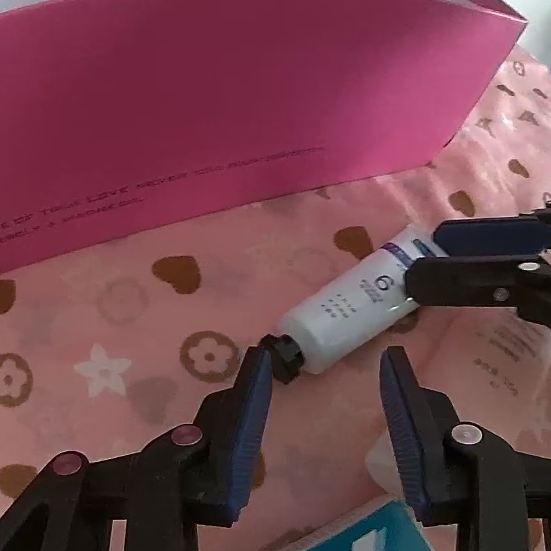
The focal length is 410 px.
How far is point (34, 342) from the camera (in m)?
0.120
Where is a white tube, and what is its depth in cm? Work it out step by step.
Pixel: (366, 300)
Edge pixels: (341, 276), (381, 332)
Apparent span = sqrt((381 - 341)^2 + (332 - 276)^2) = 69 px
True span: about 2.6 cm
Distance from the camera = focal length * true span / apparent span = 410 * 2.6 / 69 = 15.4 cm
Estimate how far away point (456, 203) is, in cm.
22.0
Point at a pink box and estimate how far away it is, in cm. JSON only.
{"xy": [91, 67], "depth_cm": 9.0}
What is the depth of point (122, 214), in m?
0.146
